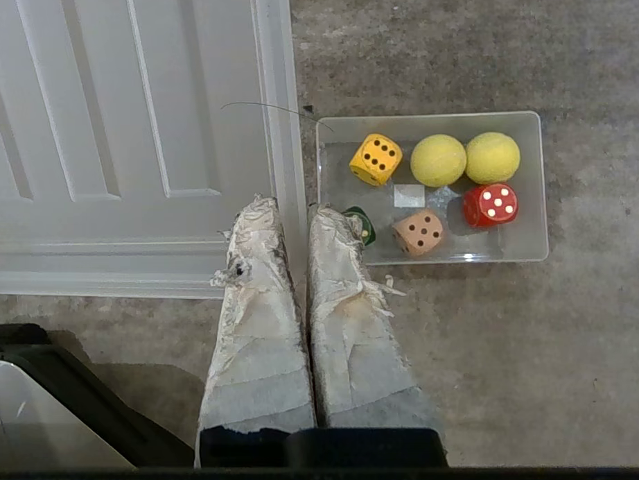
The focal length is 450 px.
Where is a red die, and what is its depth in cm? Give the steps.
Position in the image: (491, 200)
Edge pixels: (486, 185), (493, 225)
Apparent size = √((493 - 486)² + (225 - 185)²) = 41 px
Physical size ≈ 5.1 cm
Distance from the camera = focal length · physical size / apparent size = 450 · 5.1 / 41 = 56.0 cm
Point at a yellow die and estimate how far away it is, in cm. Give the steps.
Position in the image: (374, 163)
Edge pixels: (362, 179), (390, 139)
Apparent size = √((390 - 362)² + (179 - 139)²) = 49 px
Physical size ≈ 6.0 cm
Distance from the camera = focal length · physical size / apparent size = 450 · 6.0 / 49 = 55.1 cm
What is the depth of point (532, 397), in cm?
59.6
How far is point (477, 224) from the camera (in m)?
0.58
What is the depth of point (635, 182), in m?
0.60
